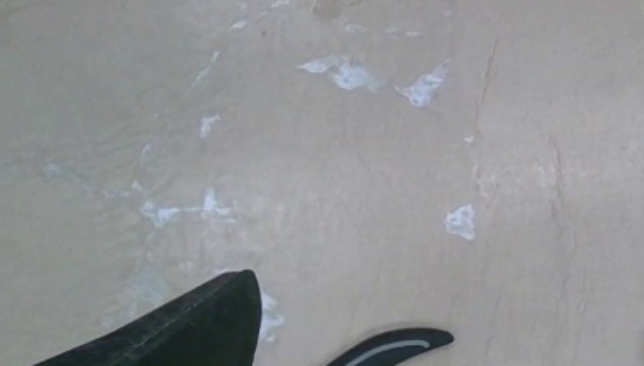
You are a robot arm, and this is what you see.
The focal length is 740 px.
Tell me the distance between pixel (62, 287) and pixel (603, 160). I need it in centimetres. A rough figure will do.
27 centimetres
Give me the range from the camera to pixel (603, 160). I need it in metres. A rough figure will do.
0.36 metres
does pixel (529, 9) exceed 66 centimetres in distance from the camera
no
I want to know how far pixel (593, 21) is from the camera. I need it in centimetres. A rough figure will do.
36 centimetres
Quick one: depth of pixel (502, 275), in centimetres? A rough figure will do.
36 centimetres
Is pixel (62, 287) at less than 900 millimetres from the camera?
yes
